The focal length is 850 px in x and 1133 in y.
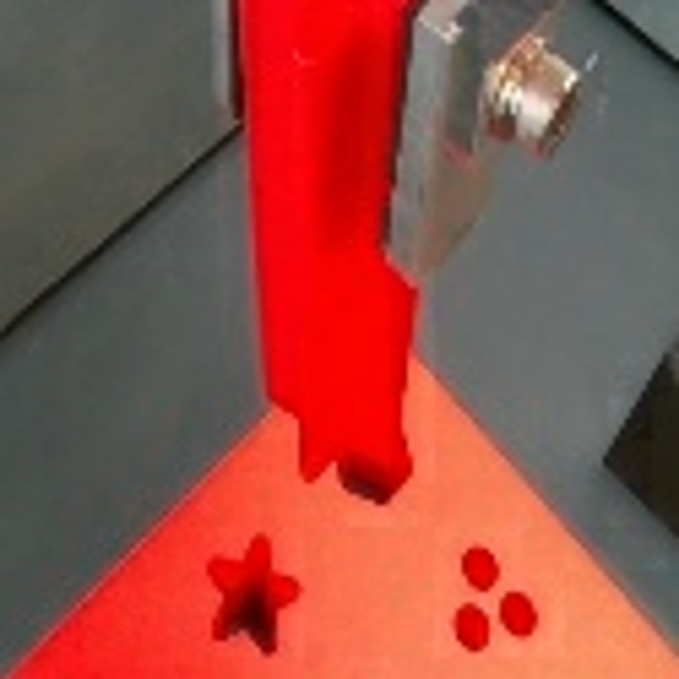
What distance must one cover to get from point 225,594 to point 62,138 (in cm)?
20.4

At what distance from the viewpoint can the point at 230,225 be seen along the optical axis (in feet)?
1.559

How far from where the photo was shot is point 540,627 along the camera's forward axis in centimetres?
34.5

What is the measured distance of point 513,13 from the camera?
11.3 centimetres

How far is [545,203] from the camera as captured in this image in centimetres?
51.2

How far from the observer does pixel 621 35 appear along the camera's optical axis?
0.590m

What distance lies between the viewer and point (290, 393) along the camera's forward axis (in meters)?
0.177

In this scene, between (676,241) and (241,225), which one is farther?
(676,241)

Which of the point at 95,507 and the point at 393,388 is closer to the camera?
the point at 393,388

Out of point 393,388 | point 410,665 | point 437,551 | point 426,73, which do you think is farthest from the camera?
point 437,551

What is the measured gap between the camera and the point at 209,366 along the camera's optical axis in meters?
0.434

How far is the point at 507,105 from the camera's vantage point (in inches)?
4.57

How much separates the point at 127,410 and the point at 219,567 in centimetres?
10.4

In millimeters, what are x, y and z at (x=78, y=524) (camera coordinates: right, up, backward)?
(-121, -64, -389)

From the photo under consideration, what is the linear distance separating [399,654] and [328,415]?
16.9 centimetres

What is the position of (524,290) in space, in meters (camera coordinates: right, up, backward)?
(0.103, 0.021, -0.483)

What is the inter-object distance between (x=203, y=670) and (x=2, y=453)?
145 millimetres

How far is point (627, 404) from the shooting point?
0.459 meters

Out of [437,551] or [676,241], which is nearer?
[437,551]

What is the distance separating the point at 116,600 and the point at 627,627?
0.667 feet

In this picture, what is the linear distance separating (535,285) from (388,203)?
36.4 cm

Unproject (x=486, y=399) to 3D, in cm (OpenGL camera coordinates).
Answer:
(7.6, -2.3, -44.8)

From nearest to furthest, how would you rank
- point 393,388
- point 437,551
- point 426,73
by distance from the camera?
point 426,73 < point 393,388 < point 437,551
